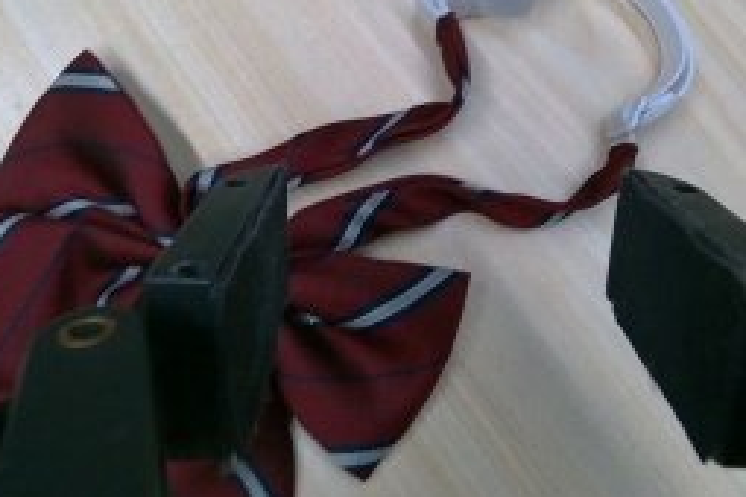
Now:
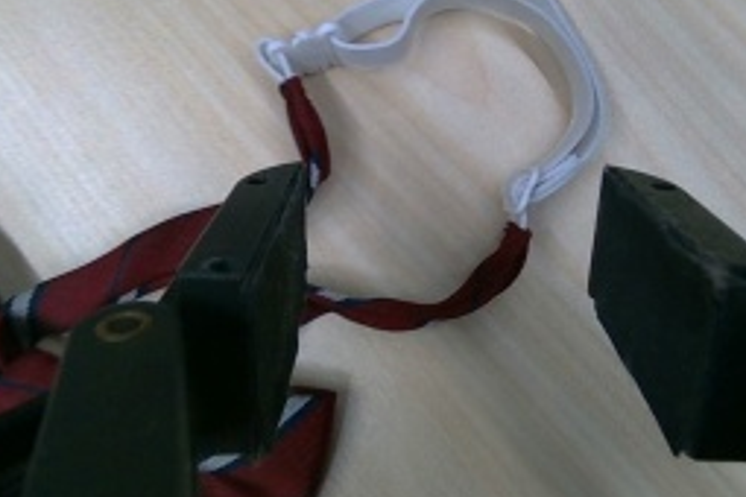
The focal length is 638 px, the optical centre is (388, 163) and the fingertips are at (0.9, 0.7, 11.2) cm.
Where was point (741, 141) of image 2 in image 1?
out of view
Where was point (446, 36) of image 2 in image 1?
[562, 1]
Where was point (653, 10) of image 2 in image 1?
out of view
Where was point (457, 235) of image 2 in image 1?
[566, 156]
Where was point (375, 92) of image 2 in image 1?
[502, 39]
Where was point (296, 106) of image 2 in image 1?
[451, 35]
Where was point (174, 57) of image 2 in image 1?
out of view
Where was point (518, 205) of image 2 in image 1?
[628, 125]
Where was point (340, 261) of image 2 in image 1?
[469, 171]
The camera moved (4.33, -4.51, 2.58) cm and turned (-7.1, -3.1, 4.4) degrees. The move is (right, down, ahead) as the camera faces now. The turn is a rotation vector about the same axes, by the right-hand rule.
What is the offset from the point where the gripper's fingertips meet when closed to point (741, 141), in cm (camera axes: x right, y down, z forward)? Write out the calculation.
Same point in image 1: out of view, so can't triangulate
Depth by eye ≈ 15.1 cm
Right of the camera = (x - centre x) · depth / focal length = (741 - 388) · 15.1 / 638 = 8.4 cm
Down from the camera = (y - centre y) · depth / focal length = (141 - 163) · 15.1 / 638 = -0.5 cm
Offset = (right, down, depth) - fingertips = (8.4, -0.5, 15.1) - (0.9, 0.7, 11.2) = (7.5, -1.2, 3.9) cm
If I closed now, would that point be between the fingertips? no
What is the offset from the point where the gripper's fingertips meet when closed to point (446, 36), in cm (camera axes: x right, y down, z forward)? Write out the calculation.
Same point in image 1: (562, 1)
Lens distortion: small
Corrected for the turn = (562, 1) rotated by (7.1, 3.1, -4.4) degrees = (591, -105)
Disparity in x = 591 - 446 = 145 px
Pixels from centre = 591 - 388 = 203 px
Depth = (focal length · move right - pixels from centre · move ahead) / disparity = (638 · 4.33 - 203 · 2.58) / 145 = (2762.54 - 523.74) / 145 = 2238.8 / 145 = 15.4 cm
Right of the camera = (x - centre x) · depth / focal length = (446 - 388) · 15.4 / 638 = 1.4 cm
Down from the camera = (y - centre y) · depth / focal length = (36 - 163) · 15.4 / 638 = -3.1 cm
Offset = (right, down, depth) - fingertips = (1.4, -3.1, 15.4) - (0.9, 0.7, 11.2) = (0.5, -3.8, 4.2) cm
If I closed now, would that point be between the fingertips? no
